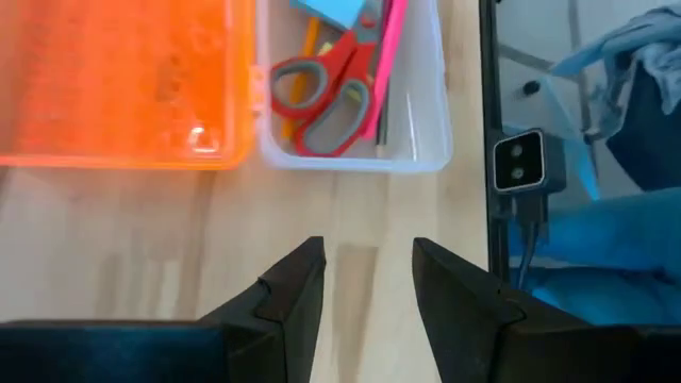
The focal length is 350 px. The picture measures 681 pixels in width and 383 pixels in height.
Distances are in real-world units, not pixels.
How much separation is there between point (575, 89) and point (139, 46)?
1.886 metres

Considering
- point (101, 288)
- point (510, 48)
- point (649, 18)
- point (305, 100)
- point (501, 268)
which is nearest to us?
point (101, 288)

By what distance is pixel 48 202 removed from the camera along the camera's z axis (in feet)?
0.571

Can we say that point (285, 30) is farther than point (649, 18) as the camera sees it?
No

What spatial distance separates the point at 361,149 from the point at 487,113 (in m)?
0.135

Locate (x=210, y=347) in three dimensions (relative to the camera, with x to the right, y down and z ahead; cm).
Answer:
(-1.3, 1.5, 3.4)

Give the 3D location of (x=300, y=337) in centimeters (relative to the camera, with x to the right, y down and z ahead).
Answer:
(-0.9, 2.9, 7.0)

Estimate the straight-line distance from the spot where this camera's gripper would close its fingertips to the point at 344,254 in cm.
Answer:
12.2

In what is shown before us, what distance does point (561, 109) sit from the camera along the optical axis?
1526 millimetres

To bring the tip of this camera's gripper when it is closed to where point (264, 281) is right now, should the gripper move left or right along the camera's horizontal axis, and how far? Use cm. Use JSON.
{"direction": "left", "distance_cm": 2.7}

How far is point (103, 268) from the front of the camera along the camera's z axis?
17.8 centimetres

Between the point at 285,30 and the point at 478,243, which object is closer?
the point at 285,30

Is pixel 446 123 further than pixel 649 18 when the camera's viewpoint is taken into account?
No

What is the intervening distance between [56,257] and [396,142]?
0.714 feet

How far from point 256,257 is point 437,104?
0.568ft

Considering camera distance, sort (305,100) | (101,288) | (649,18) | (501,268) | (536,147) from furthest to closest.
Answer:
(649,18)
(501,268)
(536,147)
(305,100)
(101,288)

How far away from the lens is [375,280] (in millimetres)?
235

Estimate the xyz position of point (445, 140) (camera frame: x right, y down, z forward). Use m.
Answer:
(0.074, -0.039, 0.248)

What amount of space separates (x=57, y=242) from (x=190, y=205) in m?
0.065

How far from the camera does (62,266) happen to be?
0.172m

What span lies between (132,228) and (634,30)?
4.771 feet

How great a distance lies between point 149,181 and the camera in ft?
0.634

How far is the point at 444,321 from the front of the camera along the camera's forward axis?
0.265 feet

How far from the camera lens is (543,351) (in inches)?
1.93

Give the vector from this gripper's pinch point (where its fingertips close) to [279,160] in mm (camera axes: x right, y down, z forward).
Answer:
(-46, -39, 85)

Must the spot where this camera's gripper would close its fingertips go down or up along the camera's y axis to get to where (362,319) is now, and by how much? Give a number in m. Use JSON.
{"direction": "down", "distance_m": 0.063}

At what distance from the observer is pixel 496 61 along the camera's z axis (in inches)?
12.69
